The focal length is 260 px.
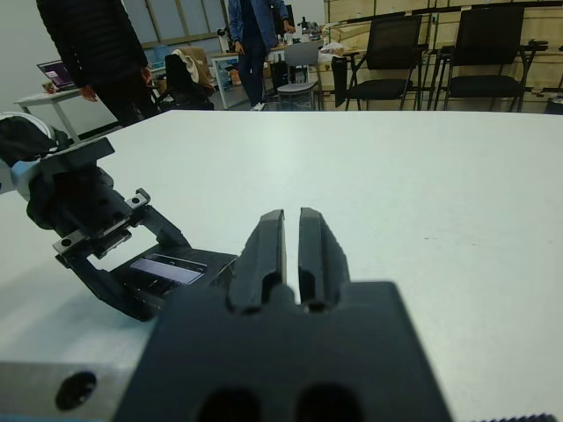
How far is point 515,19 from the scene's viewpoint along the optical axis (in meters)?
1.741

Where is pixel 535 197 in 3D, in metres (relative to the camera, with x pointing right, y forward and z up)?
(0.246, 0.258, 0.029)

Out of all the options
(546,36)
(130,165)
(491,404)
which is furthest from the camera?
(546,36)

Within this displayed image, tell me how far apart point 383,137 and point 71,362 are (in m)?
0.463

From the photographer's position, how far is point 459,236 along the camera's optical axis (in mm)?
233

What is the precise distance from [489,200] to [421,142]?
0.160 m

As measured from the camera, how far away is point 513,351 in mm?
154

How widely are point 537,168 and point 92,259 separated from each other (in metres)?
0.513

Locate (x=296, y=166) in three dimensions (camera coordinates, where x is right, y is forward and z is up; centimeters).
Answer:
(0.8, 39.3, 8.9)

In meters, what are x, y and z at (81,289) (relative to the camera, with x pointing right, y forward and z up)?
(-0.202, 0.250, -0.062)

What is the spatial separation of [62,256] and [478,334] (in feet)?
0.937

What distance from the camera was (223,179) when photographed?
1.285 ft

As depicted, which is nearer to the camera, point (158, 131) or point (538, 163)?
point (538, 163)

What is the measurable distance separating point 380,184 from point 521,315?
7.50 inches

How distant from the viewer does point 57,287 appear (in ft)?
0.840

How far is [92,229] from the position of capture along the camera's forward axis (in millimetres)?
191

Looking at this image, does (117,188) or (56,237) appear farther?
(117,188)

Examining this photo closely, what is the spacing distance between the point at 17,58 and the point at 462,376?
4.239 meters

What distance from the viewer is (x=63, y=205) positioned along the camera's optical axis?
0.189 m

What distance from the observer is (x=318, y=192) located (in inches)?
12.86

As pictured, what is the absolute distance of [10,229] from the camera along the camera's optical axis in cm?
36.6

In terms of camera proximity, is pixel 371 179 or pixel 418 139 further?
pixel 418 139

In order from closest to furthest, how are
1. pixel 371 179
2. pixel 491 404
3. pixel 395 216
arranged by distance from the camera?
1. pixel 491 404
2. pixel 395 216
3. pixel 371 179
